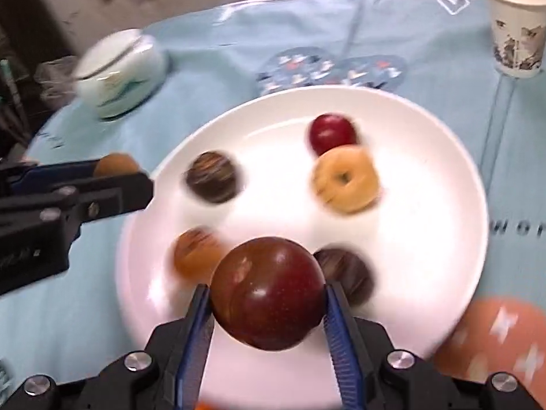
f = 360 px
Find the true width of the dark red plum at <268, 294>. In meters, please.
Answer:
0.036
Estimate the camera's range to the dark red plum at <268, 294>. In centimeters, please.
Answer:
10.0
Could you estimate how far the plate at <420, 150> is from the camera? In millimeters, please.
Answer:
240
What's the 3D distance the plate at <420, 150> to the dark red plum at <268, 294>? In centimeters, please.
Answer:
18.9
